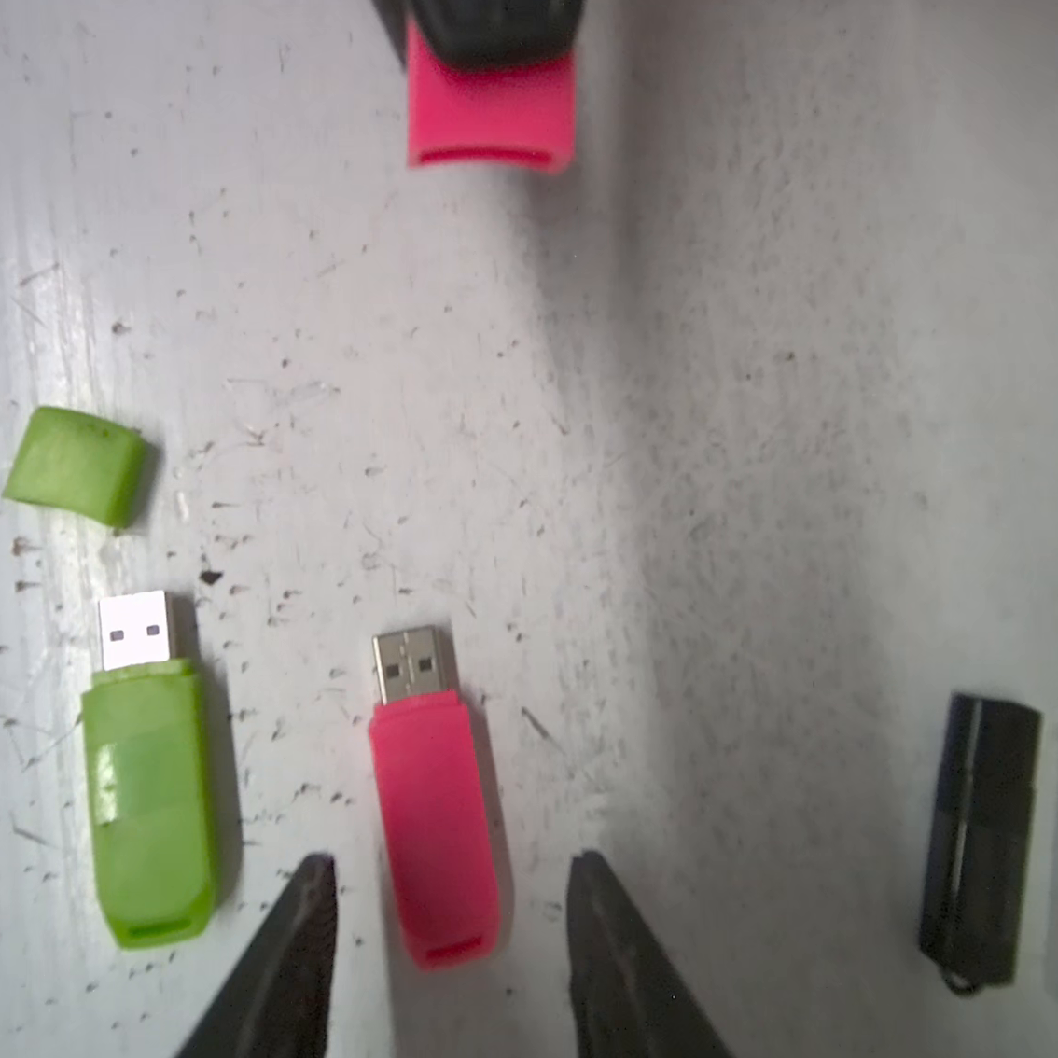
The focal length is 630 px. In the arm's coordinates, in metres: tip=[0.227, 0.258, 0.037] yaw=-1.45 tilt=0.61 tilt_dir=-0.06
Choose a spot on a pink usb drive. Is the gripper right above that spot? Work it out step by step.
Pink usb drive: pixel (437, 818)
Going straight down, the gripper lands at: (443, 847)
Error right in the picture ≈ -0.001 m
Error up in the picture ≈ 0.005 m
Picture right, in the arm's axes = (cos(yaw), sin(yaw)) = (cos(-1.45), sin(-1.45)) = (0.121, -0.993)
Picture up, in the arm's axes = (-sin(yaw), cos(yaw)) = (0.993, 0.121)
Move = error right × picture right + error up × picture up = -0.001 × (0.121, -0.993) + 0.005 × (0.993, 0.121) = (0.005, 0.002) m
New position = tip + move = (0.227, 0.258) + (0.005, 0.002) = (0.232, 0.260) m
Distance to move = √(0.005² + 0.002²) = 0.005 m
Lined up (within 0.02 m)? 0.005 < 0.02, so yes
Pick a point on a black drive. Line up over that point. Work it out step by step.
Black drive: pixel (976, 829)
Going straight down, the gripper lands at: (443, 847)
Error right in the picture ≈ 0.106 m
Error up in the picture ≈ 0.000 m
Picture right, in the arm's axes = (cos(yaw), sin(yaw)) = (cos(-1.45), sin(-1.45)) = (0.121, -0.993)
Picture up, in the arm's axes = (-sin(yaw), cos(yaw)) = (0.993, 0.121)
Move = error right × picture right + error up × picture up = 0.106 × (0.121, -0.993) + 0.000 × (0.993, 0.121) = (0.013, -0.105) m
New position = tip + move = (0.227, 0.258) + (0.013, -0.105) = (0.240, 0.153) m
Distance to move = √(0.013² + (-0.105)²) = 0.106 m
Lined up to begin with (within 0.02 m)? 0.106 ≥ 0.02, so no
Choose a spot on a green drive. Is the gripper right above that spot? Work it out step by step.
Green drive: pixel (148, 808)
Going straight down, the gripper lands at: (443, 847)
Error right in the picture ≈ -0.050 m
Error up in the picture ≈ 0.008 m
Picture right, in the arm's axes = (cos(yaw), sin(yaw)) = (cos(-1.45), sin(-1.45)) = (0.121, -0.993)
Picture up, in the arm's axes = (-sin(yaw), cos(yaw)) = (0.993, 0.121)
Move = error right × picture right + error up × picture up = -0.050 × (0.121, -0.993) + 0.008 × (0.993, 0.121) = (0.002, 0.051) m
New position = tip + move = (0.227, 0.258) + (0.002, 0.051) = (0.229, 0.309) m
Distance to move = √(0.002² + 0.051²) = 0.051 m
Lined up (within 0.02 m)? 0.051 ≥ 0.02, so no
